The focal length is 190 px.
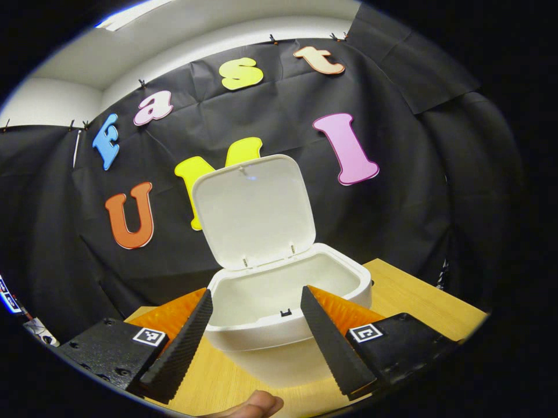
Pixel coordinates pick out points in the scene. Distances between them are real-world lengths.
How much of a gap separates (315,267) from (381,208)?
46.4cm

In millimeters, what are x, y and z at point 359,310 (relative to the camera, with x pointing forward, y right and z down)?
(97, 56, 75)

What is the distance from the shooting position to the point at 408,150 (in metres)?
0.552

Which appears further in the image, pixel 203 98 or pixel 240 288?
pixel 203 98

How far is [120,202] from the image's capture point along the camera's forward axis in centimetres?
59.3

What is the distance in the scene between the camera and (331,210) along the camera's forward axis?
669 millimetres

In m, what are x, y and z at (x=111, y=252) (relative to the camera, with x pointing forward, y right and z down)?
(0.571, -0.762, 0.224)

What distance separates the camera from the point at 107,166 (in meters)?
0.578

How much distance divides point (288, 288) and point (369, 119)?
0.716m

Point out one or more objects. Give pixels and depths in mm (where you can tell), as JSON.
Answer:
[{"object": "wooden table", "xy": [411, 302]}, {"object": "white desktop bin", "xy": [289, 290], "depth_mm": 297}]

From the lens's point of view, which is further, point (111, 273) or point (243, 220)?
point (111, 273)

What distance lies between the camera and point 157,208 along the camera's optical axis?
614mm

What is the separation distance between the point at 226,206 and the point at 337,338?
0.262m

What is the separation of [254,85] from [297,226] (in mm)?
773

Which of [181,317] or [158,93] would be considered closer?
[181,317]

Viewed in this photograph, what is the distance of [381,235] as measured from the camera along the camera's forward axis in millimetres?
624

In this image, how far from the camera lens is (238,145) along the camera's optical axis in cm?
65.0

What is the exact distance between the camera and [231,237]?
294 millimetres
